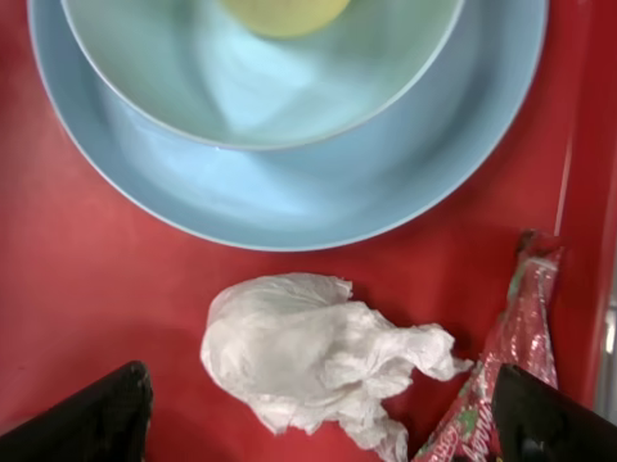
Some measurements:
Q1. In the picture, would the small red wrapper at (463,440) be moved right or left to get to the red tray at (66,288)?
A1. left

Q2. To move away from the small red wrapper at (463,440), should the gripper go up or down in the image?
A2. up

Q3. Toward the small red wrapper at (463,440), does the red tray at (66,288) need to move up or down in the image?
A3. down

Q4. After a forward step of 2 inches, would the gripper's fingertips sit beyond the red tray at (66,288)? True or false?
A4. False.

